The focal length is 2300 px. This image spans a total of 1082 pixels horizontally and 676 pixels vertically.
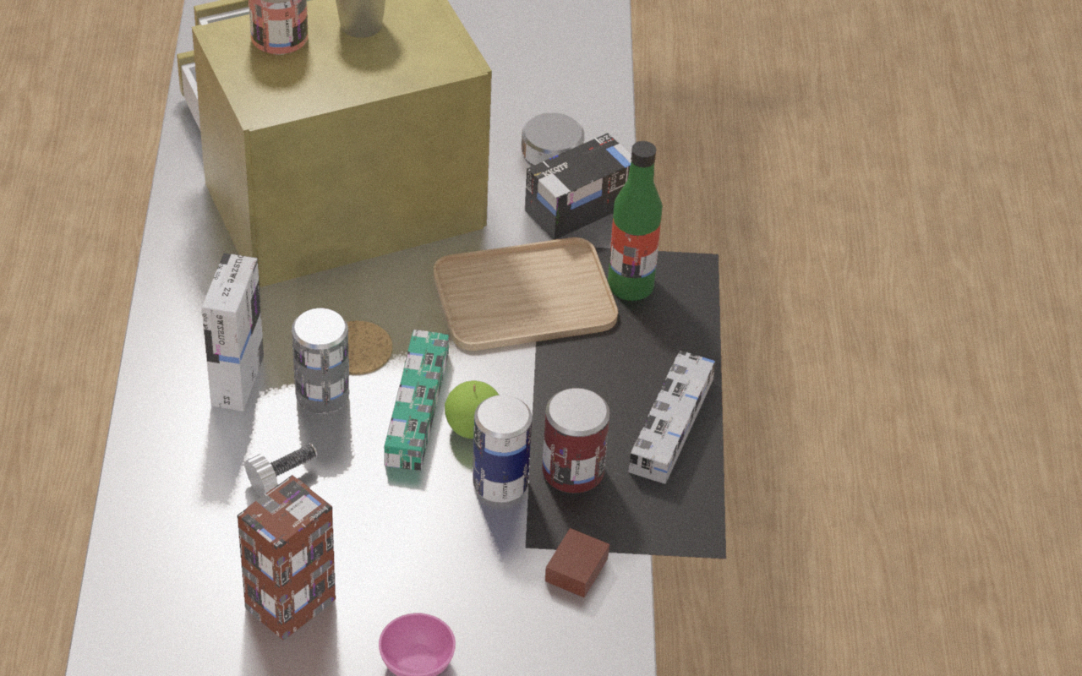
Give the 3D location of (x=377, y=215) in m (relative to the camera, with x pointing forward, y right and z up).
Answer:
(2.917, -0.207, 0.156)

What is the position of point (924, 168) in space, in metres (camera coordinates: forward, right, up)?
(4.172, 0.695, 0.307)

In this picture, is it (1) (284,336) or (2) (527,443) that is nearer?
(2) (527,443)

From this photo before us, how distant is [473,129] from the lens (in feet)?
9.451

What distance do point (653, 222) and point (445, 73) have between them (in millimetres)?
315

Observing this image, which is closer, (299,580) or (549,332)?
(299,580)

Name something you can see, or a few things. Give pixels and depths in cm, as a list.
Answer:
- box [232,331]: 267.6 cm
- tray [524,293]: 292.9 cm

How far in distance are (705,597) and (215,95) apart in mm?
1147

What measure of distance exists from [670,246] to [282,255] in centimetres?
123.6

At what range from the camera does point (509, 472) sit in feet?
8.699

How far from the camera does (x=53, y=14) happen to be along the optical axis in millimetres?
4374

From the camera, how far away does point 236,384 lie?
274.1 centimetres

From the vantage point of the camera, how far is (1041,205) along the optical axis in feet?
13.502

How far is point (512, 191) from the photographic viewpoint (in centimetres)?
306.6

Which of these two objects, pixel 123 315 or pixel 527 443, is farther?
pixel 123 315

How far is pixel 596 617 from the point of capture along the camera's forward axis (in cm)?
258.4

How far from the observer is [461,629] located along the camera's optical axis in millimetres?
2565

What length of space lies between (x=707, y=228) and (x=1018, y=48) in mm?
819
